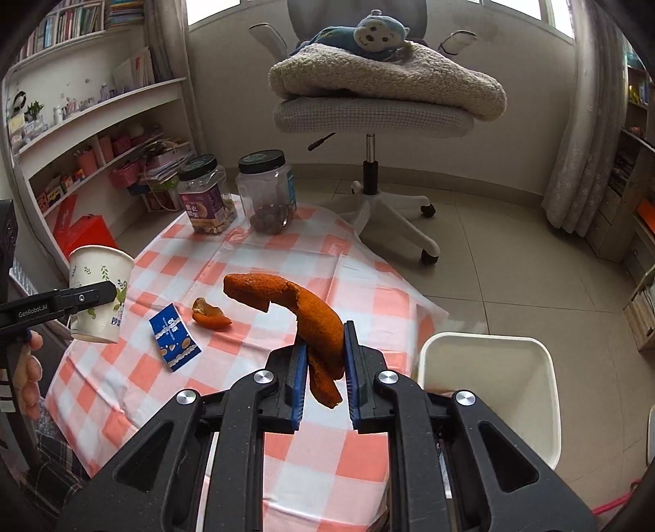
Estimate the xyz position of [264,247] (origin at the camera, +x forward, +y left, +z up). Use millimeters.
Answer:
(489, 126, 39)

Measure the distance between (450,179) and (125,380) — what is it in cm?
147.4

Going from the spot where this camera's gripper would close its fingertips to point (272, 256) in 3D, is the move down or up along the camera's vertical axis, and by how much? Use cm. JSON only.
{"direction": "up", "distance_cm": 5.8}

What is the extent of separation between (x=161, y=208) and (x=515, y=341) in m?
1.721

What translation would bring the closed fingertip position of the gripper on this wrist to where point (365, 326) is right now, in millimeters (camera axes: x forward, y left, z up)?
(215, -52, -46)

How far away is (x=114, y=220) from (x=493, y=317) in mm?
1930

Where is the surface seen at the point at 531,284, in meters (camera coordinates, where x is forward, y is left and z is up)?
(0.695, -0.740, -0.062)

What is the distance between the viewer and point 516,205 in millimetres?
1088

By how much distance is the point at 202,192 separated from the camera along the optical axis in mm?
464

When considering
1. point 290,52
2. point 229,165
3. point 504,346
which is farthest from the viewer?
point 229,165

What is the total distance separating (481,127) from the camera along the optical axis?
0.939 metres

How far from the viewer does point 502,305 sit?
0.652 metres

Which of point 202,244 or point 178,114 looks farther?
point 178,114

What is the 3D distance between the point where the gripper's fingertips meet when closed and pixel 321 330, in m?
0.034

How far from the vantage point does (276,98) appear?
1071 mm

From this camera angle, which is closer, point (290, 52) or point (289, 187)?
point (289, 187)

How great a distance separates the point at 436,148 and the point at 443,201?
0.286 meters

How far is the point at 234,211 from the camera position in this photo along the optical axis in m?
0.581

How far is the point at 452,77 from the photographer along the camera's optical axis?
14.49 inches

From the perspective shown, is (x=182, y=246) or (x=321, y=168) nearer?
(x=182, y=246)

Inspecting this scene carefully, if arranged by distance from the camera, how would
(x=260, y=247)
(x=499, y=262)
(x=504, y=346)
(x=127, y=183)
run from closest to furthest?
(x=504, y=346), (x=260, y=247), (x=499, y=262), (x=127, y=183)

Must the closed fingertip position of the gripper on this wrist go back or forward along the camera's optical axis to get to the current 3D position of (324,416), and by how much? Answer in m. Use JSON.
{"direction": "forward", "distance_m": 0.125}

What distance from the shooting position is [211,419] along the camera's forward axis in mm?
62

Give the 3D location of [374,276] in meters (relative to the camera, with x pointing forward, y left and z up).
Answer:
(0.414, -0.078, -0.015)

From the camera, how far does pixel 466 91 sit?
1.251 feet

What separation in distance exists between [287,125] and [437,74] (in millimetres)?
341

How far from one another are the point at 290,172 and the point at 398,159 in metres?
0.905
